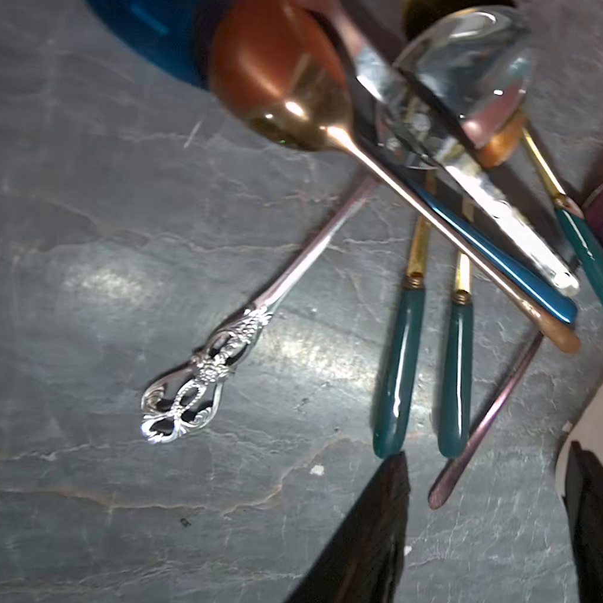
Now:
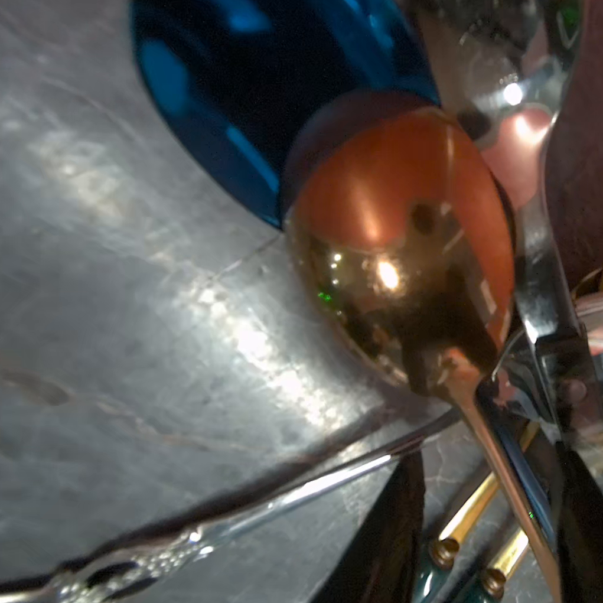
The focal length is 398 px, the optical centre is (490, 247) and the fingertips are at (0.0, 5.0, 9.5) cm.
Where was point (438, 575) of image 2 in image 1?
[416, 294]
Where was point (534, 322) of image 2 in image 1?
[372, 85]
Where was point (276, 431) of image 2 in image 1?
[271, 231]
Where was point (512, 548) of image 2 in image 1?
[463, 271]
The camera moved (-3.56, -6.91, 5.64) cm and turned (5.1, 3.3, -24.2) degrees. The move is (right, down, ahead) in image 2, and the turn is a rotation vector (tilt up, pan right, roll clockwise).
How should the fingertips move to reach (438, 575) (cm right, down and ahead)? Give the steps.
Same point in image 1: (416, 294)
Lens distortion: small
Without the rotation = (416, 294) rotated by (-5.1, -3.3, 24.2) degrees = (371, 290)
Shift in y = 290 − 575 = -285 px
Pixels from centre = 290 − 247 = 43 px
Depth = (focal length × move down − pixels from centre × move ahead) ÷ shift = (398 × (-6.91) − 43 × 5.64) ÷ (-285) = (-2750.18 − 242.52) ÷ (-285) = -2992.7 ÷ (-285) = 10.5 cm
Right of the camera ≈ -1.4 cm
Down from the camera ≈ 8.1 cm
From the fingertips = (right, down, depth) − fingertips = (-1.4, 8.1, 10.5) − (0.0, 5.0, 9.5) = (-1.4, 3.1, 1.0) cm
Between the fingers? no
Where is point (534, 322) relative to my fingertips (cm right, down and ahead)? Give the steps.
Same point in image 1: (372, 85)
Lens distortion: small, but non-square pixels can throw off triangulation
Depth ≈ 8.6 cm
Right of the camera = (x − centre x) × depth ÷ focal length = (534 − 490) × 8.6 ÷ 398 = 1.0 cm
Down from the camera = (y − centre y) × depth ÷ focal length = (322 − 247) × 8.6 ÷ 398 = 1.6 cm
From the fingertips = (right, down, depth) − fingertips = (1.0, 1.6, 8.6) − (0.0, 5.0, 9.5) = (1.0, -3.4, -0.9) cm
Between the fingers? no
